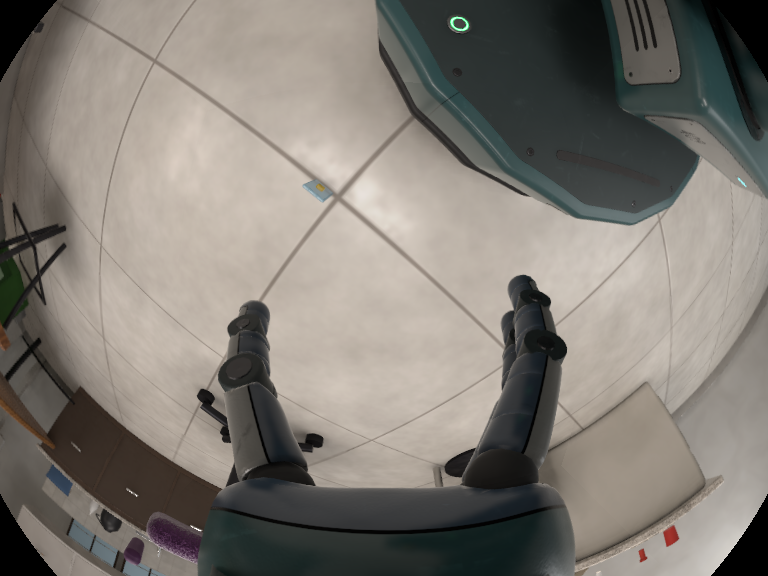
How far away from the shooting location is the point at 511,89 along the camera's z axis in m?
0.165

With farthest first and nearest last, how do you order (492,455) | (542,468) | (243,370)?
(542,468) → (243,370) → (492,455)

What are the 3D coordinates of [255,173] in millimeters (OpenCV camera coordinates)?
(-246, -219, 428)

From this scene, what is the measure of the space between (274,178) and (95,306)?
1076 mm

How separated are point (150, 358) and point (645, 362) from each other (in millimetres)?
2072

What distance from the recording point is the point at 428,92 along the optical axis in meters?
0.181

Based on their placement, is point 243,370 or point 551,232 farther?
point 551,232

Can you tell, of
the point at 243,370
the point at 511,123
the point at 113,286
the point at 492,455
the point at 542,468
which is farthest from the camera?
the point at 542,468

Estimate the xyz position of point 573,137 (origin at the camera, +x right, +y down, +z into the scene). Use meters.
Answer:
(0.184, -0.147, 0.179)

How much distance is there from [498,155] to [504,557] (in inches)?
9.97

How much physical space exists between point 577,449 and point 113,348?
2.296 metres

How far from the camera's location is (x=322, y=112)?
37.6 cm

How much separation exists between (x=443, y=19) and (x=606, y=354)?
99.7cm

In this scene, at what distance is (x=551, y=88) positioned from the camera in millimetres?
158

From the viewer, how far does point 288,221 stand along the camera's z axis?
1.567 ft

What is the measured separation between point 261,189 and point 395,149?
26.3 centimetres

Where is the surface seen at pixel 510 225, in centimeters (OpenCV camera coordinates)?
(25.1, -12.4, 46.9)

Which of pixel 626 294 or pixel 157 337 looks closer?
pixel 626 294

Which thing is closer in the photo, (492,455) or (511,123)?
(492,455)

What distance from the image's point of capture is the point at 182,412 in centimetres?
92.1

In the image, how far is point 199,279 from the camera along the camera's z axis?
1.793ft

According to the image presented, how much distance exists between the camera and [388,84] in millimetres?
351

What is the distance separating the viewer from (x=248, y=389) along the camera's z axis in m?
0.067
